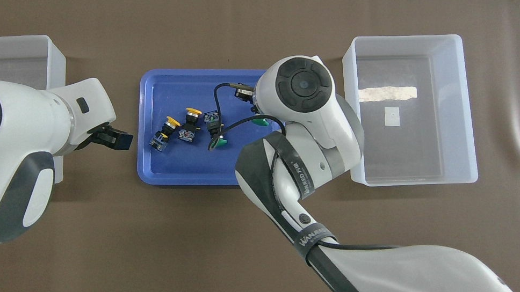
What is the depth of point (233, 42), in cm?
91.2
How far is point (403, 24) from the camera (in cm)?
92.3
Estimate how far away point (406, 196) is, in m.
0.861
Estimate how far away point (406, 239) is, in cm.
85.0
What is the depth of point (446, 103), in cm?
87.6
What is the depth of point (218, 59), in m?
0.900
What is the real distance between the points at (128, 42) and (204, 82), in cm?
21.4
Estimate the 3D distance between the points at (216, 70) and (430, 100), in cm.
52.3
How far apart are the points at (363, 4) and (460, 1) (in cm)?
24.6
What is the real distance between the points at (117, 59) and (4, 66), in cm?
27.6
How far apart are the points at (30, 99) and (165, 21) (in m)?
0.583
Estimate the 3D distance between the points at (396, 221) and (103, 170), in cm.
69.3
